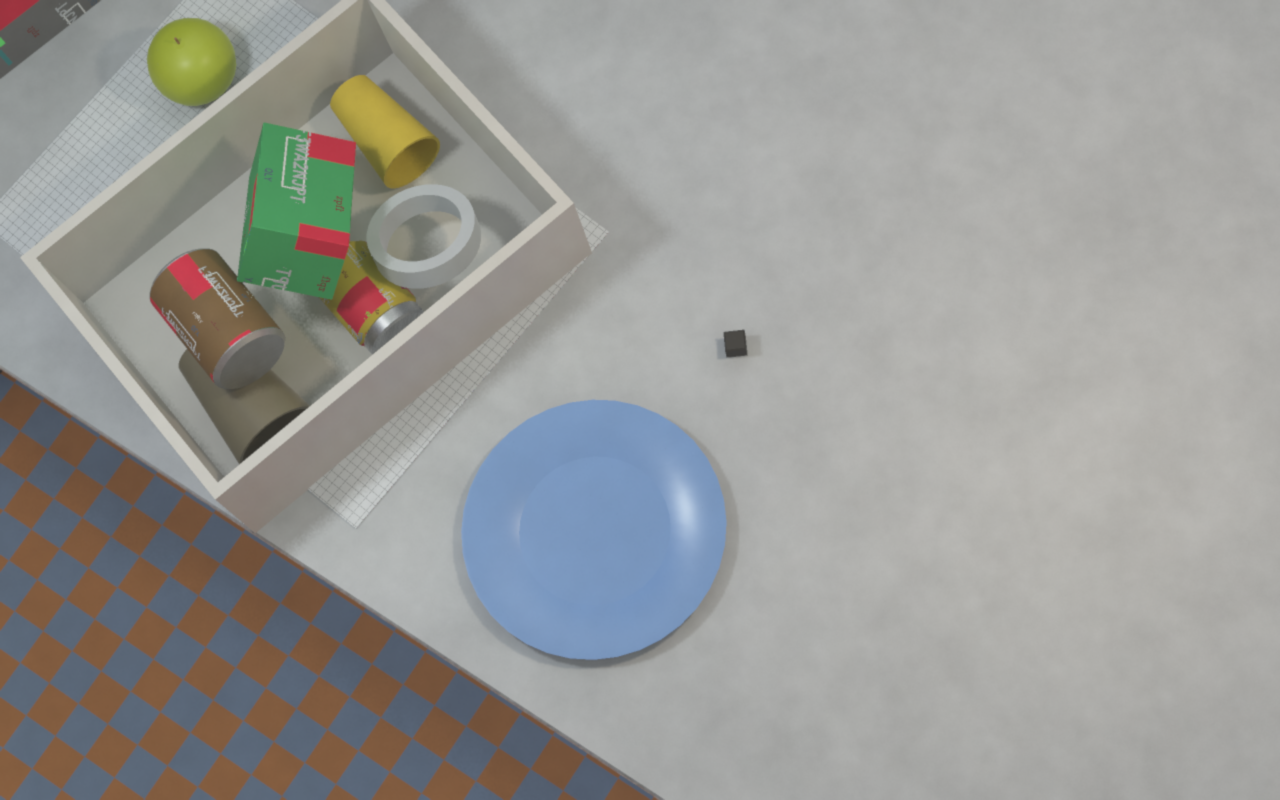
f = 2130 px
**Question:** Depth to the spot at pixel (x=50, y=408), please. Answer in a sentence.
**Answer:** The depth is 2.76 metres.

**Question:** I want to know how far the box near (x=297, y=211) is from the camera. Tell me briefly.
**Answer:** Estimated at 1.84 metres.

**Question:** What's the 3D distance the cube near (x=735, y=343) to the spot at pixel (x=50, y=408)? Tell me briefly.
**Answer:** Around 1.20 metres, point to point.

**Question:** What's the z-distance of the cube near (x=735, y=343) from the camera? Tell me briefly.
**Answer:** Looks like 1.91 metres.

**Question:** Could you tell me how far apart the box near (x=297, y=211) and the spot at pixel (x=329, y=156) really are? Tell me briefly.
**Answer:** 0.08 metres or so.

**Question:** what depth is the can near (x=217, y=318) at
Answer in a sentence.
**Answer:** The can near (x=217, y=318) sits about 1.83 metres away.

